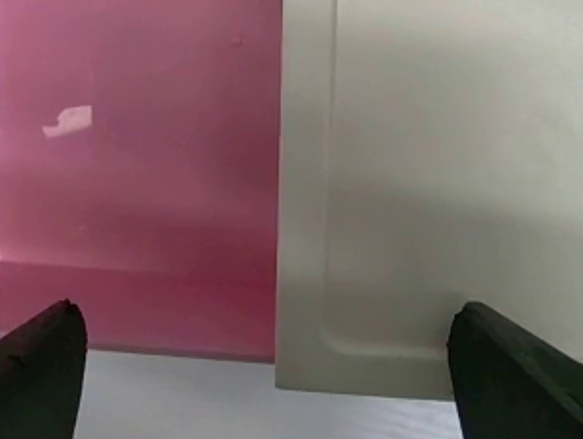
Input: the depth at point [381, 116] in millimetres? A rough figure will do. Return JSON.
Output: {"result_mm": 149}
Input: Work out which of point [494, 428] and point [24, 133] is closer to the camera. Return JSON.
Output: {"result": "point [494, 428]"}
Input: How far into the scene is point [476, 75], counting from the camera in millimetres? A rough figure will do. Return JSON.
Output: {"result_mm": 146}
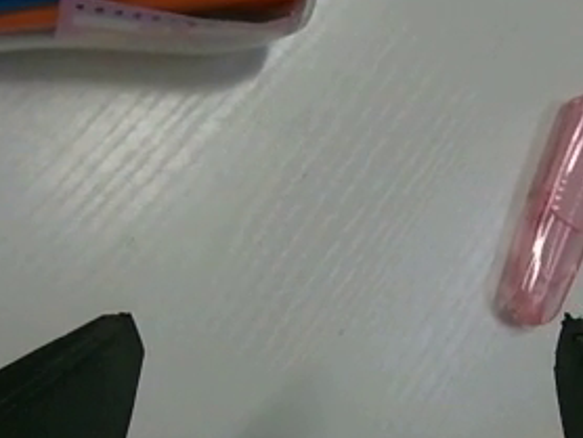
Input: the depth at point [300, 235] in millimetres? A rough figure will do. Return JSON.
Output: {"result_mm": 256}
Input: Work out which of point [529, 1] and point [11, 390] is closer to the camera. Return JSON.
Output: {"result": "point [11, 390]"}
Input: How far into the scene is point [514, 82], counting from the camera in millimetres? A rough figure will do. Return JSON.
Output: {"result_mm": 285}
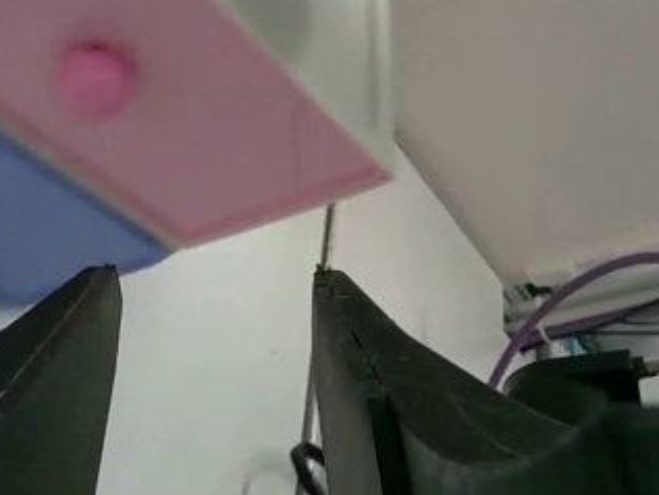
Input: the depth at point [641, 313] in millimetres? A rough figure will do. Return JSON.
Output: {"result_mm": 724}
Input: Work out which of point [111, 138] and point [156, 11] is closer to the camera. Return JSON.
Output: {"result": "point [156, 11]"}
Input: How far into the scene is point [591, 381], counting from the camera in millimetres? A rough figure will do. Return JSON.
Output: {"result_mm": 382}
